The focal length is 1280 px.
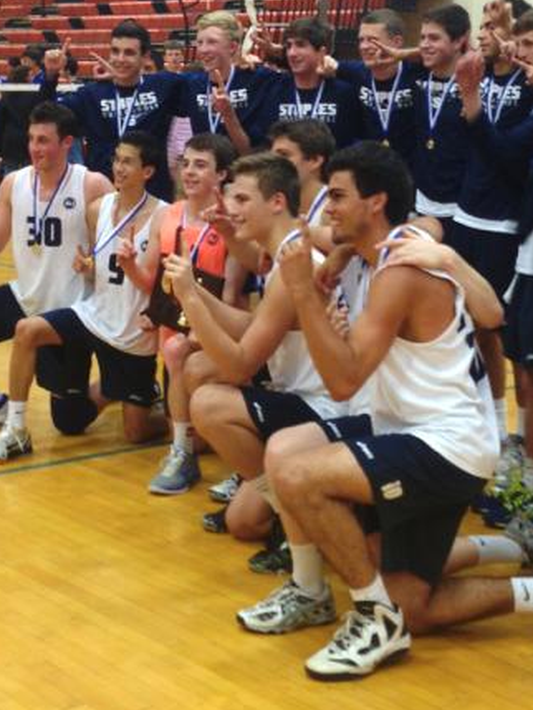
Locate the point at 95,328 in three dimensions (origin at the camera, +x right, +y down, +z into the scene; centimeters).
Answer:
(-70, -11, 522)

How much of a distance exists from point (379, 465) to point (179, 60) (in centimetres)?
922

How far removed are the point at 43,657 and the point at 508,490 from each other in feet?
5.74

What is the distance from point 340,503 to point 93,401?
2387 mm

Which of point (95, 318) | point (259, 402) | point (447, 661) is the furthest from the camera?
point (95, 318)

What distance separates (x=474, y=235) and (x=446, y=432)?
1540 millimetres

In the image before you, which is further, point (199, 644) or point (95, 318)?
point (95, 318)

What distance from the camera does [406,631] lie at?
3.47 meters

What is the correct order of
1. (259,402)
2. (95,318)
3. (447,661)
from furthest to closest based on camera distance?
(95,318) > (259,402) > (447,661)

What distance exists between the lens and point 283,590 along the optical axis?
145 inches

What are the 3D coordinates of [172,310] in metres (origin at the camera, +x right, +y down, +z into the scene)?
(-0.36, -0.18, 4.97)

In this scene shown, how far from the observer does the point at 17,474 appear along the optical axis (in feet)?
16.5

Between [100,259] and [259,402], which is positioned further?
[100,259]

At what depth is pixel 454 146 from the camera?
498 centimetres

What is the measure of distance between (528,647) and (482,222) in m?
1.72

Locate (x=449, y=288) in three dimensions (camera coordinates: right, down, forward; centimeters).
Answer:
(48, -17, 332)

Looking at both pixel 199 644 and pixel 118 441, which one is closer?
pixel 199 644

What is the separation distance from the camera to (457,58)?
4.48 m

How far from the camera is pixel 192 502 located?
473 cm

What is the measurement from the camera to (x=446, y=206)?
5059 millimetres

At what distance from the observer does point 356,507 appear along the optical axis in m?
3.44

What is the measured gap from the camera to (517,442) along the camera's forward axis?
498cm

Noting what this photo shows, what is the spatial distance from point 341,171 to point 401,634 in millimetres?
1236
